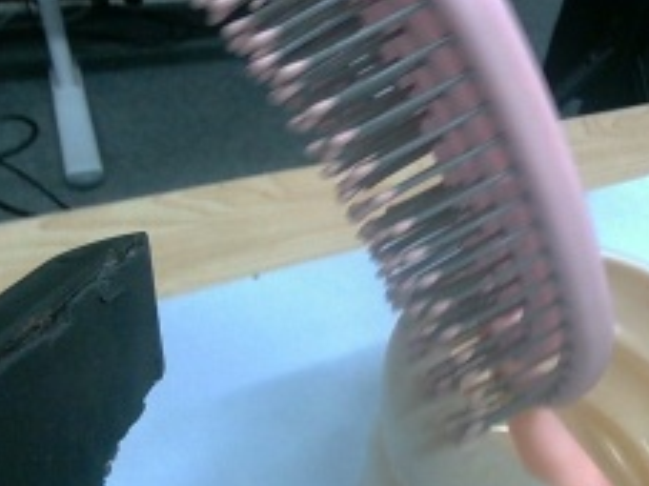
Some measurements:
Judging from the image, how far is point x=212, y=84 from point x=270, y=275? [centimeters] As the crow flies, point x=212, y=84 to point x=270, y=275 is 146.1 centimetres.
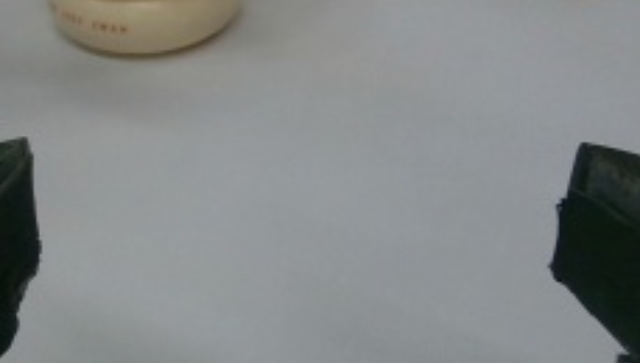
Judging from the image, how far is point x=459, y=20 from point x=292, y=48? [centimeters] As the crow flies, point x=459, y=20 to point x=292, y=48 is 9.7 centimetres.
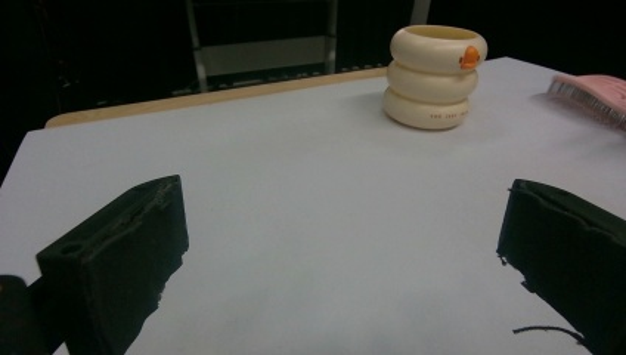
Judging from the image, how far is point x=347, y=191 from point x=523, y=151? [centimeters] As the crow flies, point x=347, y=191 to point x=523, y=151 is 20.9 centimetres.
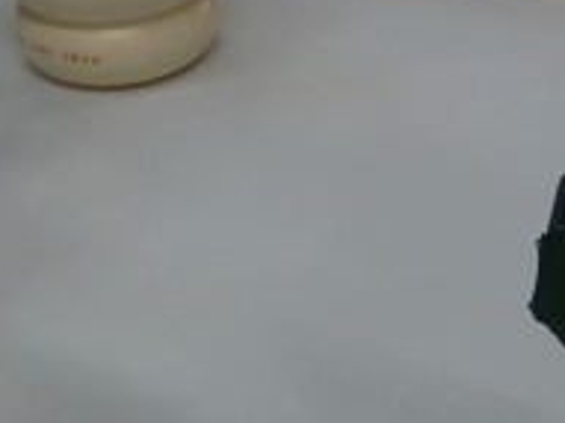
Judging from the image, how far is point x=545, y=359 from point x=143, y=252? [centimeters] As the crow flies, point x=545, y=359 to point x=143, y=252 is 12.5 centimetres.
